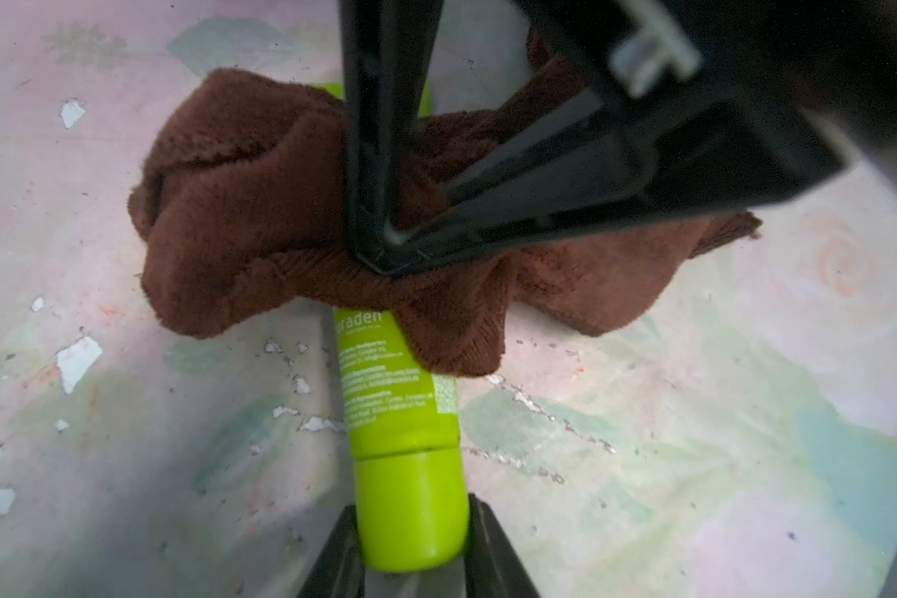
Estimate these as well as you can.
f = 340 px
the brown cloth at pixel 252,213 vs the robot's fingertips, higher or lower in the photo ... higher
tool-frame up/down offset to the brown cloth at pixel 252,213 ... 7 cm up
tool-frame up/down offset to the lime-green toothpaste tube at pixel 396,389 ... 3 cm up
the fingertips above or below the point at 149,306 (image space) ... below
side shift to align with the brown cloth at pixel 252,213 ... 3 cm left
